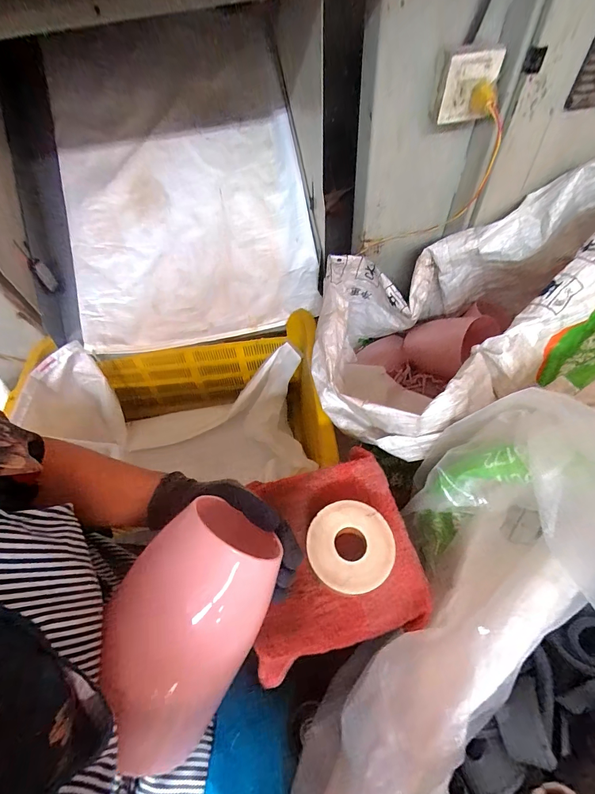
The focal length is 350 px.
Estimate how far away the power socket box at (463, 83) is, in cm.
56.4
